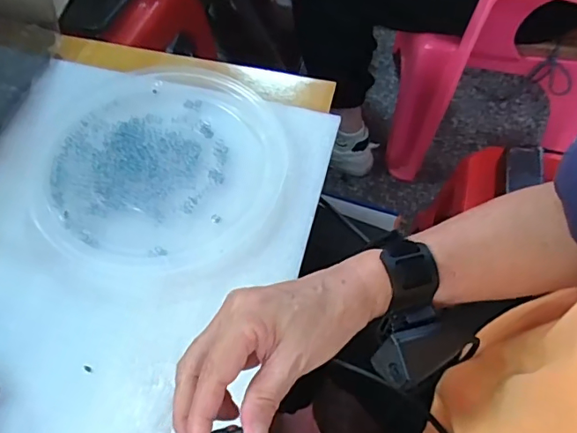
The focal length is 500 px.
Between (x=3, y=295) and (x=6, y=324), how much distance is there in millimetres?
28

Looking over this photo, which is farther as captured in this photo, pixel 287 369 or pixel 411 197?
pixel 411 197

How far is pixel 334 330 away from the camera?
12.41 inches

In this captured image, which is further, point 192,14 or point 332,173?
point 332,173

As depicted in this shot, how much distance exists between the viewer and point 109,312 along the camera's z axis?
1.394 feet

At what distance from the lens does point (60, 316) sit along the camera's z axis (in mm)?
423

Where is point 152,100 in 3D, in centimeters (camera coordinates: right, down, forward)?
(-14.8, -12.7, 55.2)

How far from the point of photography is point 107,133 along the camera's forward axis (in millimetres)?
523

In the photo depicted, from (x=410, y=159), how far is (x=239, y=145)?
0.640 metres

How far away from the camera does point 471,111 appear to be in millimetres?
1180

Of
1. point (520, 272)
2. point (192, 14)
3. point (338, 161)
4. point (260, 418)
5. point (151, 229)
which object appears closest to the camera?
point (260, 418)

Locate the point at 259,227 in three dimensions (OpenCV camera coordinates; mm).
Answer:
(-27, 11, 473)

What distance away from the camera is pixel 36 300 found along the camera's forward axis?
1.411 ft

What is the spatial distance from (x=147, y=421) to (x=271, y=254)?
0.558 feet

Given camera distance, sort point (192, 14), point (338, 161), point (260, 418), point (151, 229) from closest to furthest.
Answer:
point (260, 418) < point (151, 229) < point (192, 14) < point (338, 161)

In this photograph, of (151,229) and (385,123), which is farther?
(385,123)

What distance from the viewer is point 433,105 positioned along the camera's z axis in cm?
96.9

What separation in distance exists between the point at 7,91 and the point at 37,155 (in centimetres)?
9.0

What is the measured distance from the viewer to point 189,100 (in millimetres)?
550

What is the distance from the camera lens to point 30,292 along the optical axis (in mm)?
434

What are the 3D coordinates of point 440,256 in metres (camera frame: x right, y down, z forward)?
(0.108, 0.028, 0.356)

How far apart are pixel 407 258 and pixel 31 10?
1.839 feet

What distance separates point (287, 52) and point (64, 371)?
0.897 m
